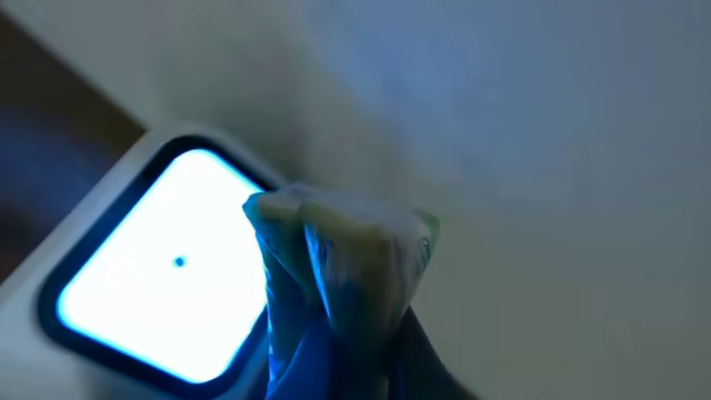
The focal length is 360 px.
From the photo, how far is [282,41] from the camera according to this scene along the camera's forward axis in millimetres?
157

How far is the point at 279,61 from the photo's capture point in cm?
16.3

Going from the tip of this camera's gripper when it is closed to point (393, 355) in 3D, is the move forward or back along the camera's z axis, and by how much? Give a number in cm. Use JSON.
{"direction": "back", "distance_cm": 3.0}

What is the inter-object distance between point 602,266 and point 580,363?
0.11 metres

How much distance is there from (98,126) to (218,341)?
152mm

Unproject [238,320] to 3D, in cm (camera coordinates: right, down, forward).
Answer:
(-4.4, 4.8, 14.0)

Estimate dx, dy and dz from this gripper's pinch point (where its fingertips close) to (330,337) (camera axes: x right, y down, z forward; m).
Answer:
(-0.004, -0.007, -0.022)

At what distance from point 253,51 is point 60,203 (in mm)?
123

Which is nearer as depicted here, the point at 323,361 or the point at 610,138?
the point at 323,361

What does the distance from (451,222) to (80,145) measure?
0.680 ft

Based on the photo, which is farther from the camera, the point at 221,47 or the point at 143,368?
the point at 221,47

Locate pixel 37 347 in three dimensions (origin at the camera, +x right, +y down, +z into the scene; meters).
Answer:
(-0.092, 0.043, 0.104)

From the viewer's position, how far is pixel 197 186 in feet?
0.46

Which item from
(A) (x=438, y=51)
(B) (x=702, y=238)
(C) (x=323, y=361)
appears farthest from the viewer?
(B) (x=702, y=238)

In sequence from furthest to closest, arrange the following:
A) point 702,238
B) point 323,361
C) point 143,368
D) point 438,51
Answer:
point 702,238, point 438,51, point 143,368, point 323,361

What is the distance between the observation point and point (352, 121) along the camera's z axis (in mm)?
174

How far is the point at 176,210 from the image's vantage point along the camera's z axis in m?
0.13

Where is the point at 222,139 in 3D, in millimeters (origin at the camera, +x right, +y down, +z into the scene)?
(-55, -25, 153)

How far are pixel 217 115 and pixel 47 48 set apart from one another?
10.2 cm

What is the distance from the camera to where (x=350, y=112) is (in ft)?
0.56

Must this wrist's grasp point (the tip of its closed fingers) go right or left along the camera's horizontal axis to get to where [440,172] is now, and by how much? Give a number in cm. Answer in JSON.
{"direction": "right", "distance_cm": 4.4}

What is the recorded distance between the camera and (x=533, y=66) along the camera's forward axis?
0.14m

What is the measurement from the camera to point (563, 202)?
0.561 ft

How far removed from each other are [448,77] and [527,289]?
141 mm

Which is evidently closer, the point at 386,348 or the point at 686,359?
the point at 386,348

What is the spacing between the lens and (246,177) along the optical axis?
0.15 meters

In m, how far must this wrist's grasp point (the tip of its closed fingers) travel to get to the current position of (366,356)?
0.03
